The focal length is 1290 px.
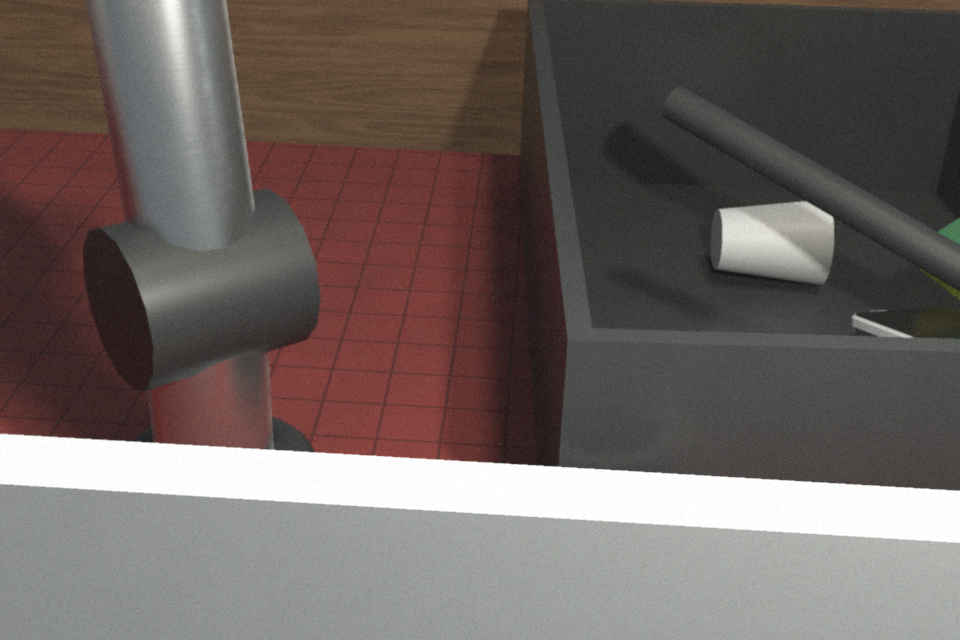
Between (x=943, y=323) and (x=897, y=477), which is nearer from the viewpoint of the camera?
(x=897, y=477)

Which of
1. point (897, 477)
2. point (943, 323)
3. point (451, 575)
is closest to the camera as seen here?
point (451, 575)

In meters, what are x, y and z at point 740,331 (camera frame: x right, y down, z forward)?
(0.193, 0.009, 0.956)

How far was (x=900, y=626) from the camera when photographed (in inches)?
12.28

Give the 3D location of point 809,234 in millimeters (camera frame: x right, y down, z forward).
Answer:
(251, -65, 985)

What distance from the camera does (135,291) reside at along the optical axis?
62.9 cm

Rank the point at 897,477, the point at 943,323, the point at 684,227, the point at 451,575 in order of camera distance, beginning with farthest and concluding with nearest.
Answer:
the point at 684,227 > the point at 943,323 > the point at 897,477 > the point at 451,575

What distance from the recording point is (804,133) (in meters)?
1.172

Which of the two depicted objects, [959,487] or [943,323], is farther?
[943,323]

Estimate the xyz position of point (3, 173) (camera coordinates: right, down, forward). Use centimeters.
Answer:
(-43.4, -13.3, 117.6)

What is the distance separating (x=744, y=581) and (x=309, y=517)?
4.12 inches

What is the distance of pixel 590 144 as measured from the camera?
3.864ft

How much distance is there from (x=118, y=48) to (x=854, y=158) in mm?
770

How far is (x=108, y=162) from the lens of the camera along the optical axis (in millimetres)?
1207

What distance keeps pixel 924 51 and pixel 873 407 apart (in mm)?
621

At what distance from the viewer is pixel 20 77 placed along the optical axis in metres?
1.359

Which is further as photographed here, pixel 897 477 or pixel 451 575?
pixel 897 477

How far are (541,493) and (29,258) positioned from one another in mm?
816

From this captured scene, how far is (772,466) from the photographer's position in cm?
63.4

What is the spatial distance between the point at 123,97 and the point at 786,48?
689 mm

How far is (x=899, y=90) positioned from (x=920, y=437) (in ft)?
2.000

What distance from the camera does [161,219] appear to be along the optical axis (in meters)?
0.638

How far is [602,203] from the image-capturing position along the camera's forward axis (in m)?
1.153
